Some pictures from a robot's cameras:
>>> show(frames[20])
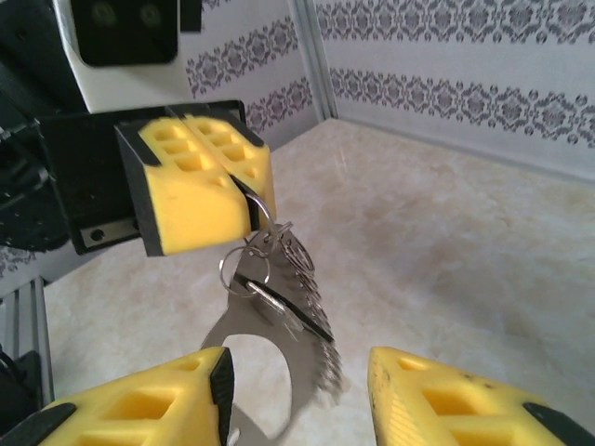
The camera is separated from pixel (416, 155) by 66 centimeters.
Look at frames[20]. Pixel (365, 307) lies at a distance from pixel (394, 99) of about 48 centimeters.
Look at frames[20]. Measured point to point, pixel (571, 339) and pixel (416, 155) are 40 centimeters apart.
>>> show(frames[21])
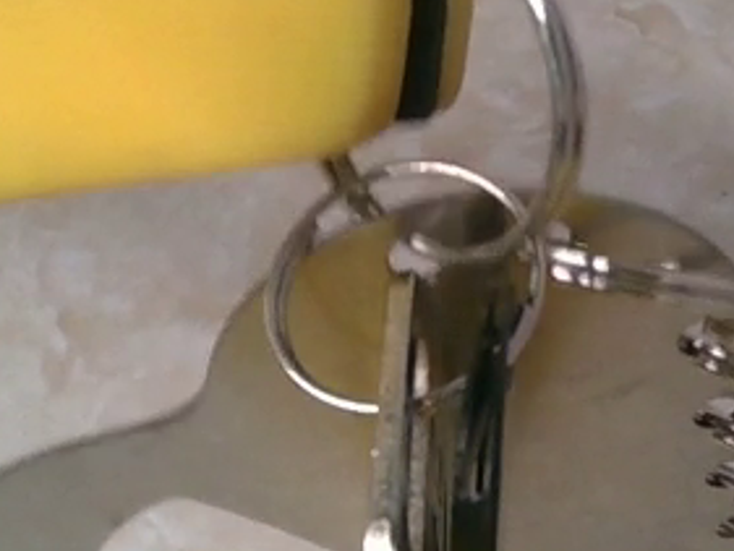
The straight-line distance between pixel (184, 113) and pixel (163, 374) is 40 centimeters.
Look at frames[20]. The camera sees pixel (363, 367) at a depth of 38 centimeters.
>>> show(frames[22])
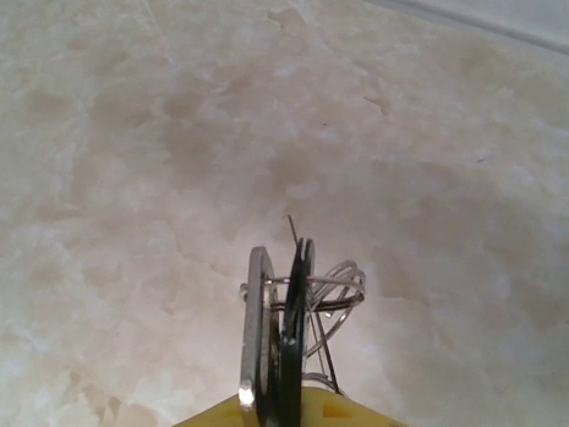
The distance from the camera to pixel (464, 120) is 39 centimeters.
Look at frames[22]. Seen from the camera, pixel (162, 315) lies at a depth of 34 centimeters.
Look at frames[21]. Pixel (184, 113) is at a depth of 6 centimeters.
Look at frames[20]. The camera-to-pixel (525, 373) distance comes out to 33 centimeters.
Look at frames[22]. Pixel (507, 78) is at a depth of 41 centimeters.
